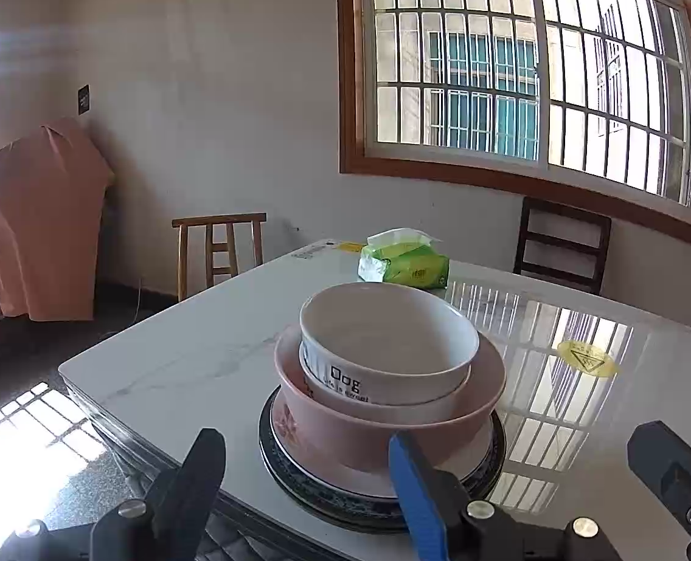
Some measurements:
Depth to the spot at pixel (x=160, y=258), please. Roughly is fine.

about 191 centimetres

Depth to the spot at pixel (x=221, y=309), please. Roughly is fine.

about 52 centimetres

Seen from the camera, which is farther off, the spot at pixel (x=239, y=157) or the spot at pixel (x=90, y=134)?

the spot at pixel (x=90, y=134)

how far away is the spot at pixel (x=420, y=392) from the camera in this shot
Roughly is fine.

about 18 centimetres

Estimate the distance between the camera and the spot at pixel (x=469, y=354). Roughly is fine.

about 21 centimetres

Need depth of the spot at pixel (x=310, y=451) from the camera. Roughly is fine.

about 22 centimetres

dist the spot at pixel (x=160, y=258) to the spot at pixel (x=221, y=309)? Roughly is fine.

about 163 centimetres

